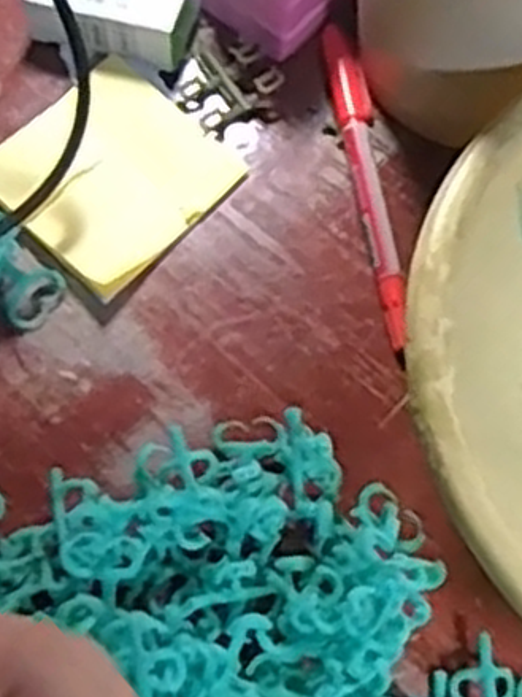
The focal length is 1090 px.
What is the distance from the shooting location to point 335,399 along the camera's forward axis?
0.387 metres

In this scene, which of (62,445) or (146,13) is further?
(146,13)

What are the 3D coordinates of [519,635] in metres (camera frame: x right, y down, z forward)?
(0.082, 0.090, 0.360)

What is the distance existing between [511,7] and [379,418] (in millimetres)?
145

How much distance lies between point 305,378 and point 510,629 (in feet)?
0.345

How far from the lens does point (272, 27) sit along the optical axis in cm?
40.9

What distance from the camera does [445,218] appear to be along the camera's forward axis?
33.3 centimetres

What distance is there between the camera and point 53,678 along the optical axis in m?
0.224

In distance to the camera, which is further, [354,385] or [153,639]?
[354,385]

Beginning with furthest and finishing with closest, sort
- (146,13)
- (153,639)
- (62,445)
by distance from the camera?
1. (146,13)
2. (62,445)
3. (153,639)

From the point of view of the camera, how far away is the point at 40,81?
1.406 ft

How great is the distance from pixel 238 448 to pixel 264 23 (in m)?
0.162

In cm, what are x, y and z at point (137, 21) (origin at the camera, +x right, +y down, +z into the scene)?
(-4.8, -12.6, 41.3)

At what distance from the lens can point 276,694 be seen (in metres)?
0.319

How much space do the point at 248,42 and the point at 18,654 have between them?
0.272m

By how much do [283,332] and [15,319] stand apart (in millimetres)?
95

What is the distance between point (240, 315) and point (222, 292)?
0.035ft

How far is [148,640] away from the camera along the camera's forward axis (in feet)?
0.983

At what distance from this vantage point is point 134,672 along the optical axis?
0.298 metres

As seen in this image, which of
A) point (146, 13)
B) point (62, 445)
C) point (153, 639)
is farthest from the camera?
point (146, 13)

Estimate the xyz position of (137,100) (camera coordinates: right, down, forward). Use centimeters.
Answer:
(-4.9, -9.8, 42.6)

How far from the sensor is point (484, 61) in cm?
36.3
